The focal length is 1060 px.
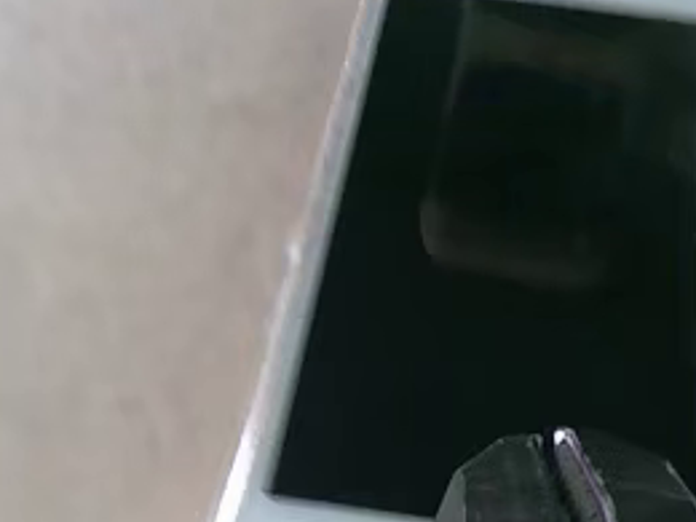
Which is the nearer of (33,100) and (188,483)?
(188,483)

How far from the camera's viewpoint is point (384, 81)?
153mm

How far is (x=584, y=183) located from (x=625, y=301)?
20 millimetres

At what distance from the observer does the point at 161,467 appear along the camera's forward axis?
13.2cm

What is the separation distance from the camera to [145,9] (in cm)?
20.0

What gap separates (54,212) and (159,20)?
50 millimetres

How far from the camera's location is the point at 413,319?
12.8 cm

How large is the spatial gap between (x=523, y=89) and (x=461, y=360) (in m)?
0.05

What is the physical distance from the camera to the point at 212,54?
0.19 m

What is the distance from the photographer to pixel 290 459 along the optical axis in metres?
0.12

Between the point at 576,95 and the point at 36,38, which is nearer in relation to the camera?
the point at 576,95

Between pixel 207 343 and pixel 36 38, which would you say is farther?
pixel 36 38

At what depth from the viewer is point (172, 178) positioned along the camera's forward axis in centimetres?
16.9

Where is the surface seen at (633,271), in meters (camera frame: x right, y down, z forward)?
(0.036, 0.001, 0.131)

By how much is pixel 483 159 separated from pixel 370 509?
0.05m

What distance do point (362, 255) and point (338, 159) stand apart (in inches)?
0.67

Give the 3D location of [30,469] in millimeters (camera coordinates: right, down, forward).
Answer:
(-39, 26, 132)

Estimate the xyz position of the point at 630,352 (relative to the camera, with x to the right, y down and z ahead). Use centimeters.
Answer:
(3.3, 1.1, 12.3)

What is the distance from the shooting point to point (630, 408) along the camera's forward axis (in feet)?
0.39

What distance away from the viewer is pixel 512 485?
0.08 metres

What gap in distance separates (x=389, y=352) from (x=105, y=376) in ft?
0.13
